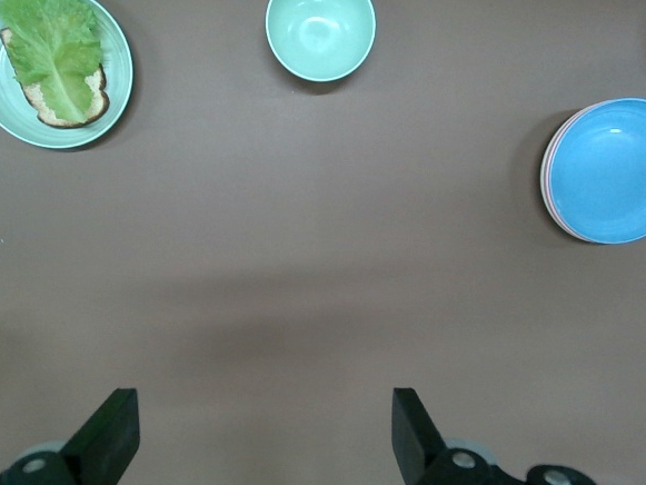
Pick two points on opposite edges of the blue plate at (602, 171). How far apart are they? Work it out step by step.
Physical size ~ 18.6 cm
Opposite edges: (592, 106), (592, 241)
Apparent size = 241 - 106 = 135 px
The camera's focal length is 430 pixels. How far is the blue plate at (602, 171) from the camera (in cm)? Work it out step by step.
Distance = focal length * physical size / apparent size = 430 * 18.6 / 135 = 59.2 cm
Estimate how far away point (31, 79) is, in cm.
53.4
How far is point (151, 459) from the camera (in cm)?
63.9
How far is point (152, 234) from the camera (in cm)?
59.4
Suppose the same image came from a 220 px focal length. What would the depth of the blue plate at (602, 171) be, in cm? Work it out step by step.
Distance = focal length * physical size / apparent size = 220 * 18.6 / 135 = 30.3 cm
